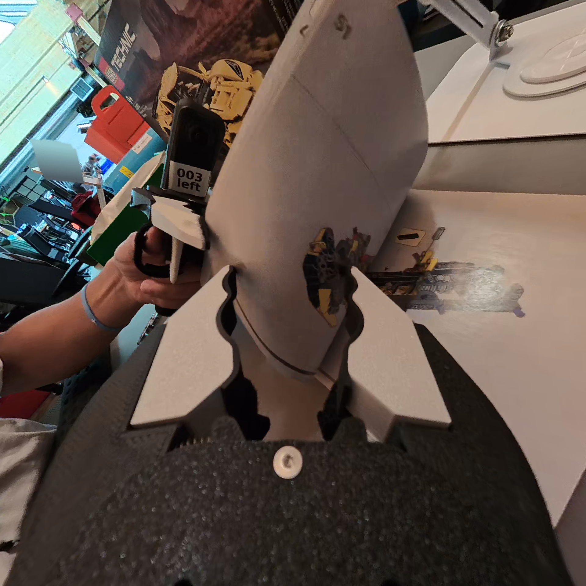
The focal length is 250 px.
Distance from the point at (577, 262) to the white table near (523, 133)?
12.7 cm
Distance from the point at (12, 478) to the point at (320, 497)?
46.0 cm
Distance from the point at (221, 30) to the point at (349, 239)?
28.2 cm
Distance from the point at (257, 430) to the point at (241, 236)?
15.8 cm
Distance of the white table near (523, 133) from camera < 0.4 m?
Yes
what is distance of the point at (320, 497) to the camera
4.5 cm
